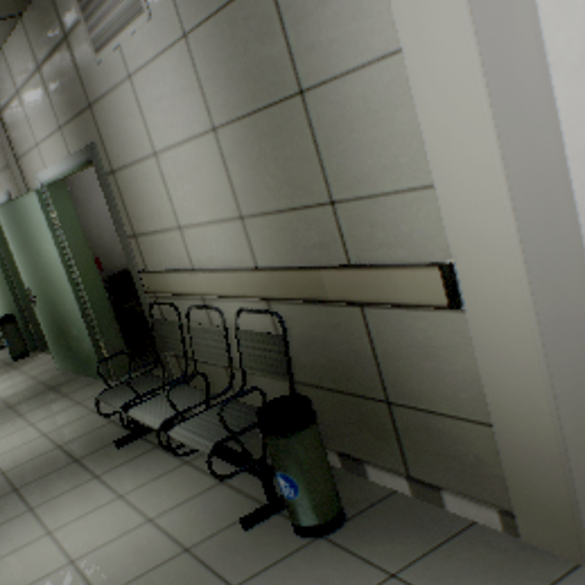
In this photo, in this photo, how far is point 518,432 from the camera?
9.37ft

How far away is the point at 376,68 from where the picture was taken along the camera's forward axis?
2822 mm

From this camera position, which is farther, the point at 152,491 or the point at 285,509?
the point at 152,491

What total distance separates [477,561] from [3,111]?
6.13 metres

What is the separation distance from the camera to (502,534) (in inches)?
123

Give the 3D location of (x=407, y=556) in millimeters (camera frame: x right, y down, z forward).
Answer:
(465, 1133, 3122)

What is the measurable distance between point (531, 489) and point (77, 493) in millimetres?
2982

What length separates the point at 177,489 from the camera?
4323 millimetres

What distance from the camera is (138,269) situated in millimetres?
5485

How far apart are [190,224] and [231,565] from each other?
2.10m

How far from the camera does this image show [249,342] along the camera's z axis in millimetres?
4157

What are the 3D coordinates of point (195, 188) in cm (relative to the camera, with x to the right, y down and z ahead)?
(-60, -60, 429)

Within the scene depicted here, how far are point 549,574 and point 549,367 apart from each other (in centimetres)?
81

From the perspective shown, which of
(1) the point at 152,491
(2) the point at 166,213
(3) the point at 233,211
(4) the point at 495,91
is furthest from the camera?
(2) the point at 166,213

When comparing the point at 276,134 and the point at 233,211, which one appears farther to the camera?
the point at 233,211

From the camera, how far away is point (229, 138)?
3797mm

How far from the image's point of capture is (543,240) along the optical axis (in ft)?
8.61

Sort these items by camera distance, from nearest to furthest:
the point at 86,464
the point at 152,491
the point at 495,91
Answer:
the point at 495,91 → the point at 152,491 → the point at 86,464

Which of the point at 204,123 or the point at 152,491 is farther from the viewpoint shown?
the point at 152,491

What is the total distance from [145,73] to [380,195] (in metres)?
1.95

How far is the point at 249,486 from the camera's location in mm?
4113

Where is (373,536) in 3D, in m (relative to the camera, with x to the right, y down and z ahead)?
(0.35, 1.12, 3.33)

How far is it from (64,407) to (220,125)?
3994 mm
